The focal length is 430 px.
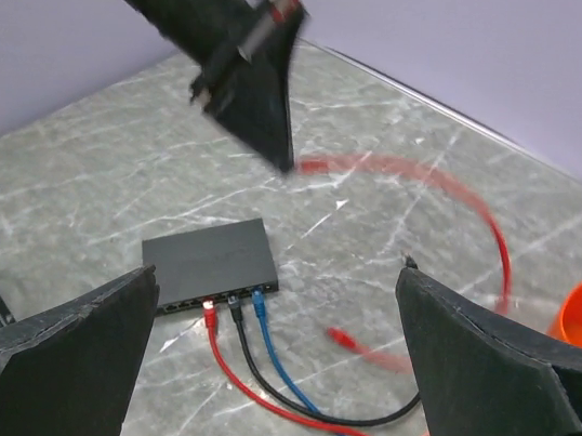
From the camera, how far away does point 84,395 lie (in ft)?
0.32

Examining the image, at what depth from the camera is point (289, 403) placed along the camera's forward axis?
0.44 m

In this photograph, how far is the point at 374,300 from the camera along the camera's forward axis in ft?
1.72

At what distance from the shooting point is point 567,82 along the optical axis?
1.962ft

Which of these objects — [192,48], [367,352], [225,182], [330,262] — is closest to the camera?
[192,48]

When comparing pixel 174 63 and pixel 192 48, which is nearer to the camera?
pixel 192 48

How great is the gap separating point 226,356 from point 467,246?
347 millimetres

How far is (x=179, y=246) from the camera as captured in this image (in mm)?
543

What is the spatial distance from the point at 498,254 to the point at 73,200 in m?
0.61

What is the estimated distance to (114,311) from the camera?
0.11 m

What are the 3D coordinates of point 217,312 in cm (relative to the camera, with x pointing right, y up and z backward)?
(-8.8, -11.4, -51.3)

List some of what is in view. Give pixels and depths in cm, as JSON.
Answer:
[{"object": "switch port", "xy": [190, 301], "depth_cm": 50.0}]

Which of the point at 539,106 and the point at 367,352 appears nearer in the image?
the point at 367,352

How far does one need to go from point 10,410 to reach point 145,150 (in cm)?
66.3

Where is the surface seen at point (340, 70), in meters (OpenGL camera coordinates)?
(0.096, 0.286, -0.833)

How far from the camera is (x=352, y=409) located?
443mm

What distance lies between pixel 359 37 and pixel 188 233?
1.757ft

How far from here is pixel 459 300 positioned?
10.9 cm
